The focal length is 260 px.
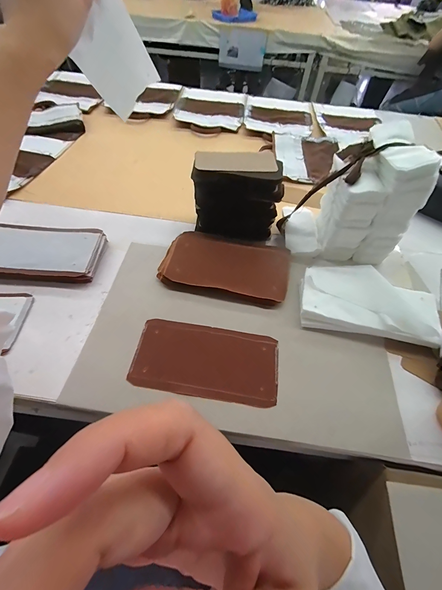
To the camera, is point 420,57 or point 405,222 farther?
point 420,57

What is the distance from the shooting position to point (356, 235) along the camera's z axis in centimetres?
55.3

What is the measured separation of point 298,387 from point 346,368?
95mm

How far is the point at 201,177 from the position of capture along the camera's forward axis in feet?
1.757

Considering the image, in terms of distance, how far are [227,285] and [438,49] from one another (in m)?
2.085

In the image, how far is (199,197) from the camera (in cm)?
57.0

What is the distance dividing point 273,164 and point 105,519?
0.577 meters

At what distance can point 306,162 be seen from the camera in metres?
0.822

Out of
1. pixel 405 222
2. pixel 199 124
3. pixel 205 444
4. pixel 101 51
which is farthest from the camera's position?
pixel 199 124

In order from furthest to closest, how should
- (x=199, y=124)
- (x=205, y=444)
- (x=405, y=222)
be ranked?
(x=199, y=124)
(x=405, y=222)
(x=205, y=444)

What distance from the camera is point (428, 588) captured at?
36.4 centimetres

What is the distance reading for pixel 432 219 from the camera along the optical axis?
721mm

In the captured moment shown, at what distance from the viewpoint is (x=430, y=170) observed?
1.421 ft

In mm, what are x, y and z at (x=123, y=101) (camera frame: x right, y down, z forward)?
(-183, -360, 492)

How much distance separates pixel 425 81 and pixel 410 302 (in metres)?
1.810

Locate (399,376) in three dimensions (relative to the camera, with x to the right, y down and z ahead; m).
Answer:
(0.319, 0.146, 0.471)

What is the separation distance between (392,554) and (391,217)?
0.541 metres

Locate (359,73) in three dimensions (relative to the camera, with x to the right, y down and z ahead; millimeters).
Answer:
(910, -1454, 1732)

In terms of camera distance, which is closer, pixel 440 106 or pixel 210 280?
pixel 210 280

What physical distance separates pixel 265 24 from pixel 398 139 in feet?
6.151

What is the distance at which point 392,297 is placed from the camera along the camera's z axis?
0.503m

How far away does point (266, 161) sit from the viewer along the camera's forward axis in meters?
0.532

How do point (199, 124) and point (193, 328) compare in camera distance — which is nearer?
point (193, 328)
